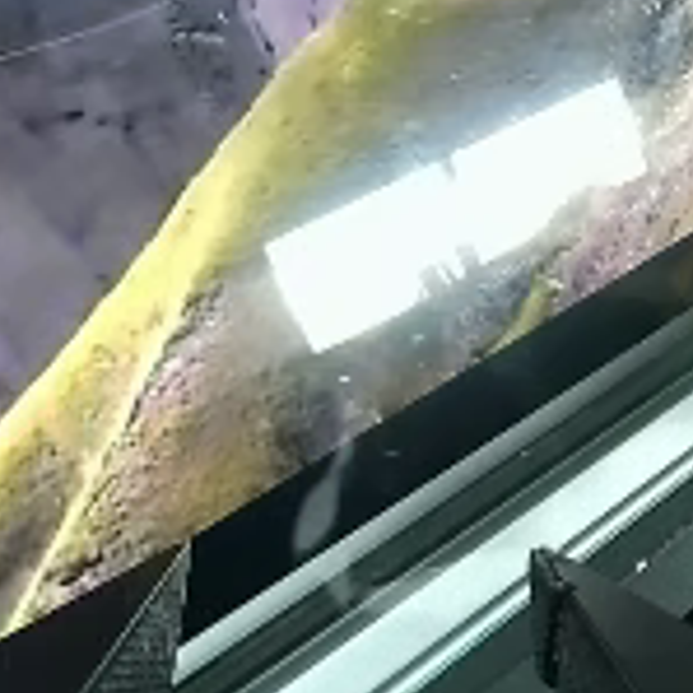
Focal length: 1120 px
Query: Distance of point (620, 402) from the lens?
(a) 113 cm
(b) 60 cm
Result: (b) 60 cm
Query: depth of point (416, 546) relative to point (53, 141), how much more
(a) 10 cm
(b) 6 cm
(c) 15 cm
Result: (a) 10 cm
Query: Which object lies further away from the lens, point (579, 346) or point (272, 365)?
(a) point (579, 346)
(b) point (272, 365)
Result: (a) point (579, 346)
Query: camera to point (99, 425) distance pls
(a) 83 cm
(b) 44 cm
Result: (b) 44 cm
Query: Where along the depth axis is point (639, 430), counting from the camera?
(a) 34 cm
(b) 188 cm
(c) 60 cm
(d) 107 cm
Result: (c) 60 cm
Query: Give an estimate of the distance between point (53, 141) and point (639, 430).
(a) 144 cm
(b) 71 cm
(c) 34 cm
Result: (c) 34 cm
